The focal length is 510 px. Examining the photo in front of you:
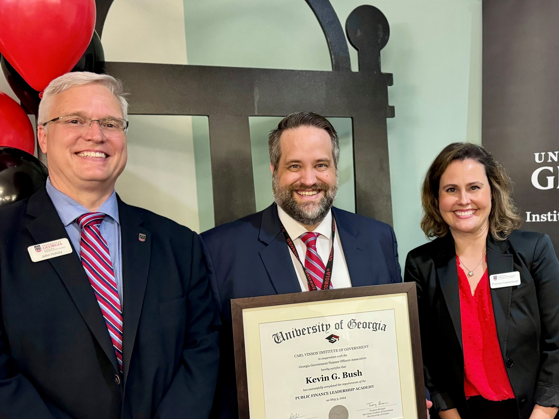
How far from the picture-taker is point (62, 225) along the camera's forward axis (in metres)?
1.46

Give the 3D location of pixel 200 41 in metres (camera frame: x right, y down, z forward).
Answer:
(-0.48, -1.05, 3.37)

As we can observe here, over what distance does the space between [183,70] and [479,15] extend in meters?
1.51

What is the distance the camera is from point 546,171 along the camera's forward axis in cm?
226

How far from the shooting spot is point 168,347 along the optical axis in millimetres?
1459

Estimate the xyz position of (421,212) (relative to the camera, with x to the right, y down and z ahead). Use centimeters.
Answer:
(78, 2, 271)

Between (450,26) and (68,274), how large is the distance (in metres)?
2.22

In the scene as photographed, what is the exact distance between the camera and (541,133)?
2275 mm

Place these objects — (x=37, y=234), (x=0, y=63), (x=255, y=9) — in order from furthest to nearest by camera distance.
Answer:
(x=255, y=9) > (x=0, y=63) > (x=37, y=234)

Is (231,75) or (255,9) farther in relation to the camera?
(255,9)

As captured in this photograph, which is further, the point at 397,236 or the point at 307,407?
the point at 397,236

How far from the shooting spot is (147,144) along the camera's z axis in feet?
10.2

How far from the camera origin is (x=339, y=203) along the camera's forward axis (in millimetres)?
2969

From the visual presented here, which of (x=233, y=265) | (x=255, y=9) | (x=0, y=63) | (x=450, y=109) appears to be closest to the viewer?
(x=233, y=265)

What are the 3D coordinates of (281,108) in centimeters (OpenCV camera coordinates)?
(1, -45, 232)

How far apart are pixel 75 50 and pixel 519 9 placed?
6.24ft

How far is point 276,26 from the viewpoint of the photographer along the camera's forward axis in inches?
124

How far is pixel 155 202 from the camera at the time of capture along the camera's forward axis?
3145 mm

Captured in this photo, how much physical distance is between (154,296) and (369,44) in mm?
1601

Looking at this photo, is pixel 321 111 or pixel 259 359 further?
pixel 321 111

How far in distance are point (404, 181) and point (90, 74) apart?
5.75ft

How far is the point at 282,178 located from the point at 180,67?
0.80 m

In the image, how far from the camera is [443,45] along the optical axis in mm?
2660
